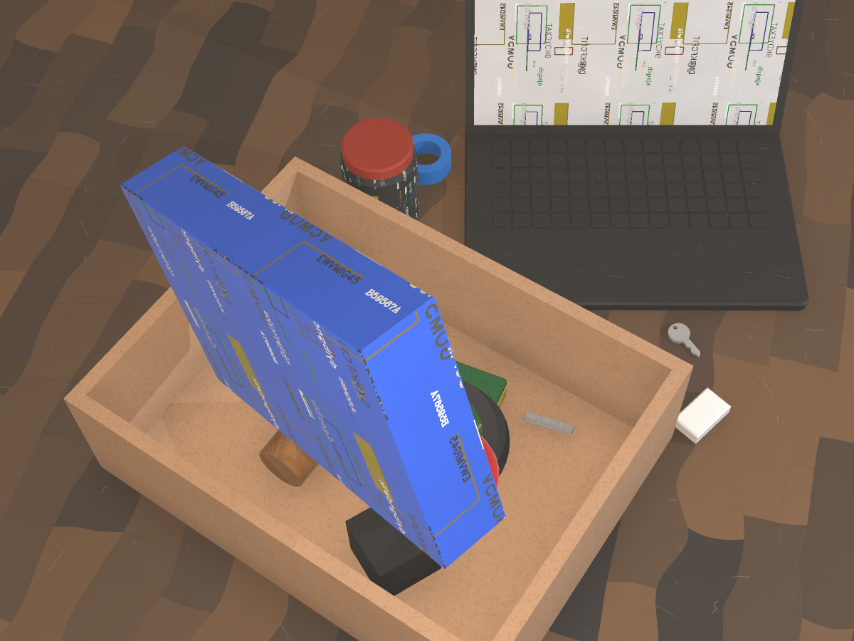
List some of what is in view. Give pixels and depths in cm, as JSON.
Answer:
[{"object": "key", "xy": [682, 337], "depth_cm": 112.3}, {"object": "jar", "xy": [382, 163], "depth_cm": 112.0}]

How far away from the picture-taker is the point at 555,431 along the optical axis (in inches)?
42.27

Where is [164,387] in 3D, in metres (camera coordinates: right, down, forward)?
(-0.230, 0.058, 1.072)

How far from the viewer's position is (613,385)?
40.98 inches

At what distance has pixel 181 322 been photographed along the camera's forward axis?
104.5 centimetres

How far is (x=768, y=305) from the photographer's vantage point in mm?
1132

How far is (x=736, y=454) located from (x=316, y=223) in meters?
0.433

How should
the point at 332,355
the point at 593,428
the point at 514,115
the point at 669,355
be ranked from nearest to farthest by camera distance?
the point at 332,355 → the point at 669,355 → the point at 593,428 → the point at 514,115

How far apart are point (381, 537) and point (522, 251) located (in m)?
0.339

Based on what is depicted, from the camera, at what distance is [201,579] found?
1.011m

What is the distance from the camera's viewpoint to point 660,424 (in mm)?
969

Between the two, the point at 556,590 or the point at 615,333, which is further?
the point at 615,333

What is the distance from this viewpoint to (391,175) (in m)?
1.125

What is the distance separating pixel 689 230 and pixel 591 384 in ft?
0.707

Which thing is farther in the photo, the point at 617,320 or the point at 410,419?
the point at 617,320

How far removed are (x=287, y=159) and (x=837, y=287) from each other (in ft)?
1.827

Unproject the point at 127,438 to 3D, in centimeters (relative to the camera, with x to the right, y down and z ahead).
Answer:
(-23.2, 9.1, 94.9)

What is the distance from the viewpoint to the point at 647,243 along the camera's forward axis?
1172 millimetres
